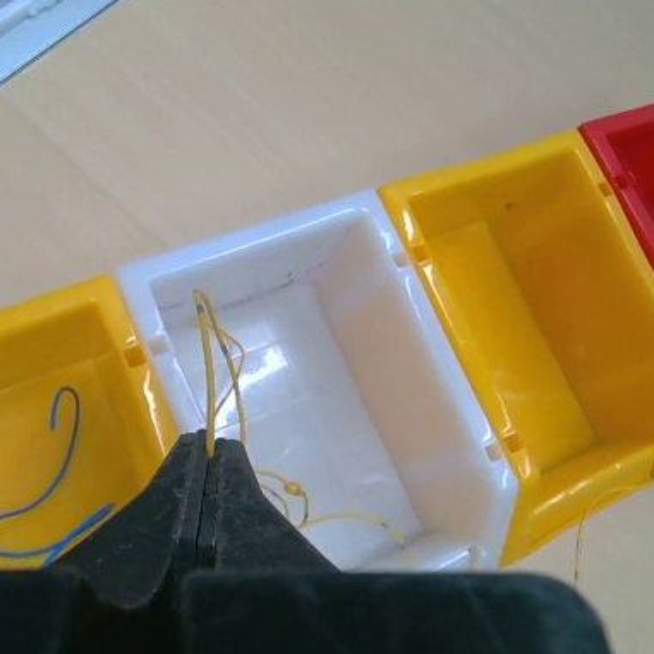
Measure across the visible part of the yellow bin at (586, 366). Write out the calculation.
Actual size: about 17.8 cm
Opposite edges: (504, 155), (617, 497)
Apparent size = sqrt((617 - 504)^2 + (497 - 155)^2) = 360 px
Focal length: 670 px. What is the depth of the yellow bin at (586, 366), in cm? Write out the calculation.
Distance = focal length * actual size / apparent size = 670 * 17.8 / 360 = 33.1 cm
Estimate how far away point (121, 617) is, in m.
0.043
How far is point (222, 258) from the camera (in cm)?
26.8
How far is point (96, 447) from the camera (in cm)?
31.1
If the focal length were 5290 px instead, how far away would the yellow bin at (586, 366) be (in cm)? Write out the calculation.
Distance = focal length * actual size / apparent size = 5290 * 17.8 / 360 = 261.6 cm
